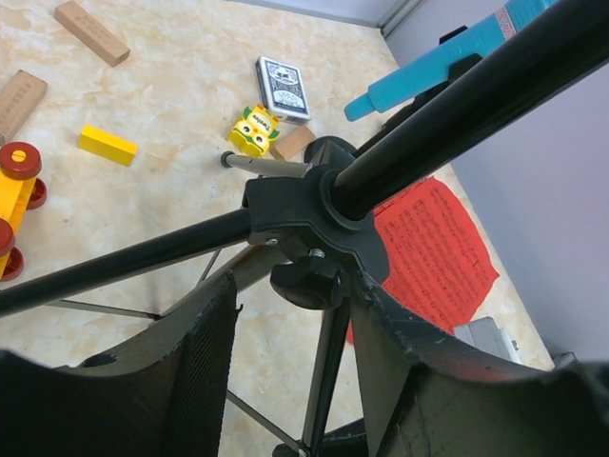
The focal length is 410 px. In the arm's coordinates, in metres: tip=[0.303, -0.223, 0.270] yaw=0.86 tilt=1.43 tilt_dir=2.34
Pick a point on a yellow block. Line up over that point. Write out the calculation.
Yellow block: at (98, 142)
Where the gripper would land: (293, 282)
Error right in the image ≈ -0.078 m
Error up in the image ≈ 0.204 m
Image right, in the arm's axes = (cos(yaw), sin(yaw)) = (cos(0.86), sin(0.86)) = (0.652, 0.758)
Image up, in the arm's axes = (-sin(yaw), cos(yaw)) = (-0.758, 0.652)
Move = error right × image right + error up × image up = -0.078 × (0.652, 0.758) + 0.204 × (-0.758, 0.652) = (-0.205, 0.074) m
New position = tip + move = (0.303, -0.223) + (-0.205, 0.074) = (0.098, -0.149) m
Length of the move = √((-0.205)² + 0.074²) = 0.218 m
Lined up to begin with (within 0.02 m)? 0.218 ≥ 0.02, so no
